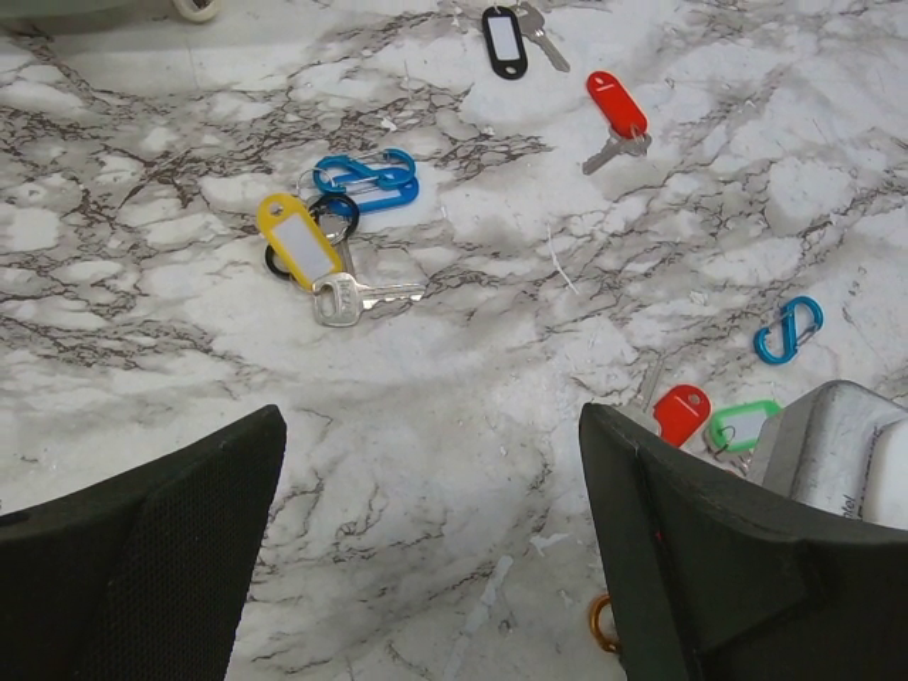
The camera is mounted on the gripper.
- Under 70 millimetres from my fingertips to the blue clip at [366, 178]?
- No
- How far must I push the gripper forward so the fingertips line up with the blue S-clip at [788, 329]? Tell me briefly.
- Looks like 121 millimetres.
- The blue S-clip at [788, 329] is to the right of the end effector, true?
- Yes
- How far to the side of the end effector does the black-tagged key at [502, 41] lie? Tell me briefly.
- Around 35 millimetres right.
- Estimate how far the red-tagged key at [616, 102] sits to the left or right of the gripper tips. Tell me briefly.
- 103 millimetres right, approximately.
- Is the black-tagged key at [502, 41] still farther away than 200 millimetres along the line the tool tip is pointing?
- Yes
